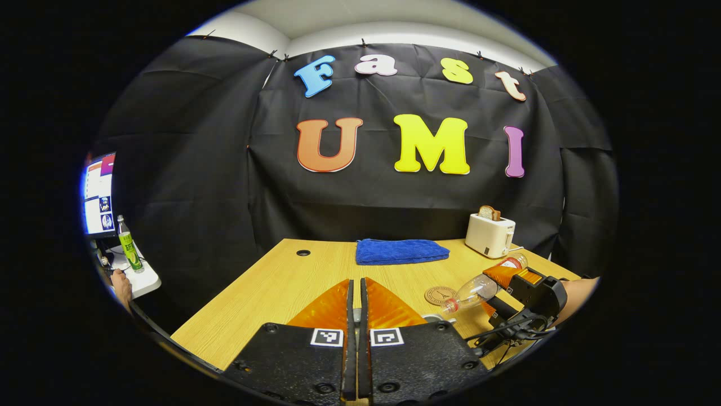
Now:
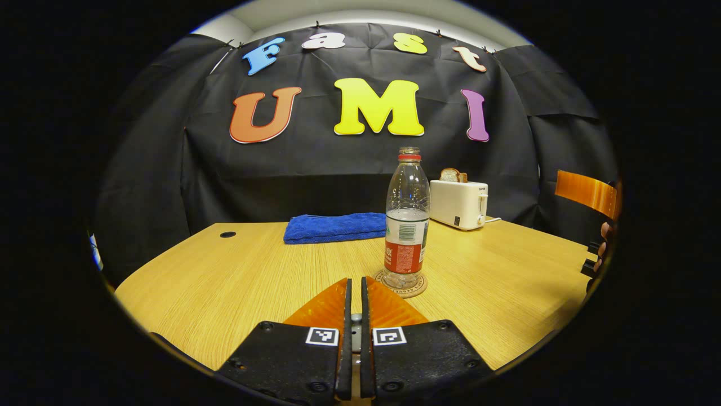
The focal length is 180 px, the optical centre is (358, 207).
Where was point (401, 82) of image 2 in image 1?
[452, 120]
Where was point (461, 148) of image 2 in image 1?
[499, 184]
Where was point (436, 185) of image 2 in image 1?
[474, 219]
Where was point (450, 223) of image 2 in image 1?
[481, 252]
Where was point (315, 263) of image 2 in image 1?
[385, 282]
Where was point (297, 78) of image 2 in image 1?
[356, 108]
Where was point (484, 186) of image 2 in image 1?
[512, 224]
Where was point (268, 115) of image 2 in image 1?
[334, 146]
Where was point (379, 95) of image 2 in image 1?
[434, 133]
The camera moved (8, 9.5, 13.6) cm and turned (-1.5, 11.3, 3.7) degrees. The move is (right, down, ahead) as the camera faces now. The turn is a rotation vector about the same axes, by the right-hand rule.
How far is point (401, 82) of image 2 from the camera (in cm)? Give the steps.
Same point in image 1: (452, 120)
Lens distortion: too large to triangulate
Depth by eye ≈ 54.8 cm
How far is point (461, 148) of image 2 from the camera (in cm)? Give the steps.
Same point in image 1: (499, 184)
Lens distortion: too large to triangulate
Depth by eye ≈ 59.9 cm
